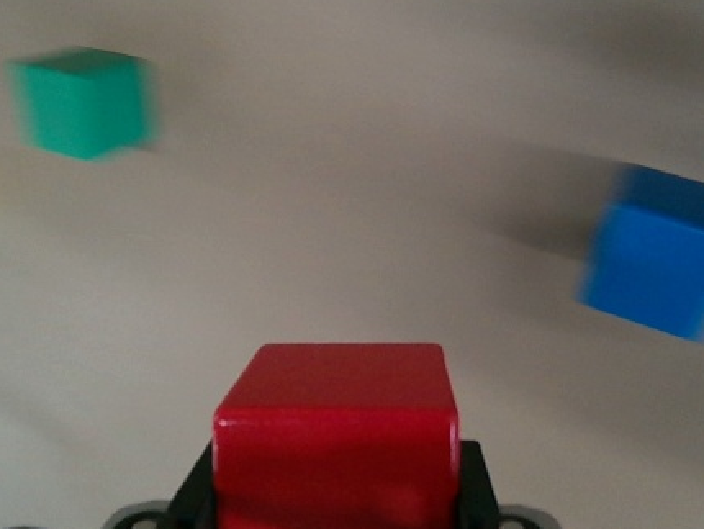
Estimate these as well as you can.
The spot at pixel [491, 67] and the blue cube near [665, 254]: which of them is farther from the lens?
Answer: the spot at pixel [491, 67]
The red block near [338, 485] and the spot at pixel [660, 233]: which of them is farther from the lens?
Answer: the spot at pixel [660, 233]
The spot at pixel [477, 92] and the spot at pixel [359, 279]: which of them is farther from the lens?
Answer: the spot at pixel [359, 279]
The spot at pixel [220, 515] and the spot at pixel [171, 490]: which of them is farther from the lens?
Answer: the spot at pixel [171, 490]
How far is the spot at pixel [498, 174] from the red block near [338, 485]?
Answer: 0.204 m
